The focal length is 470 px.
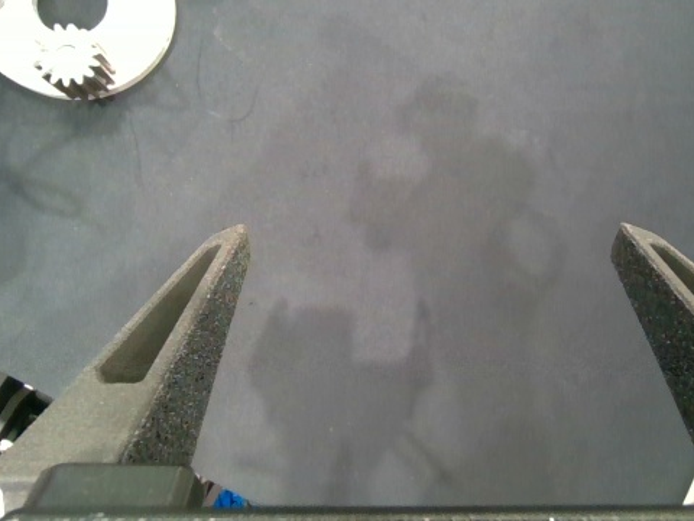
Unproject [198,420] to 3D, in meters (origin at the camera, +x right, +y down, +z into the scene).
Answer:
(-0.029, 0.032, 0.097)

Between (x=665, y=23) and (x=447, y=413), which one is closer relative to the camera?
(x=447, y=413)

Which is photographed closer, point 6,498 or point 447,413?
point 6,498

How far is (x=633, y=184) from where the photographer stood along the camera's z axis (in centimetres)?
36.7

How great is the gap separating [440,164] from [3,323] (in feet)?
1.08

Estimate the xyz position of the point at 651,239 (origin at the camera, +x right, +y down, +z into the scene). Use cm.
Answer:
(7.5, -0.5, 10.9)

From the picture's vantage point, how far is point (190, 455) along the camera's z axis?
9.3 cm

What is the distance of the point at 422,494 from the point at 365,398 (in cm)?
8.3

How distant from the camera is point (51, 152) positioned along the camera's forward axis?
13.72 inches

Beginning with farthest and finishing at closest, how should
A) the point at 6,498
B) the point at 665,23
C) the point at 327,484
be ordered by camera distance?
the point at 665,23 → the point at 327,484 → the point at 6,498

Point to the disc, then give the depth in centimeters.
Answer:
(136, 52), 34.8 centimeters

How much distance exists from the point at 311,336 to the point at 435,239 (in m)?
0.12

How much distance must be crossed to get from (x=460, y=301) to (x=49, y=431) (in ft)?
1.02

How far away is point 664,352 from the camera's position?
9.6 cm

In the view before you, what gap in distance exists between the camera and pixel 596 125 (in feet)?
1.21

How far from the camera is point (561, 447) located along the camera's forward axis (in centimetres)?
34.9

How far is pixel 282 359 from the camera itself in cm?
34.5

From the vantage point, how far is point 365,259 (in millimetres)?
353
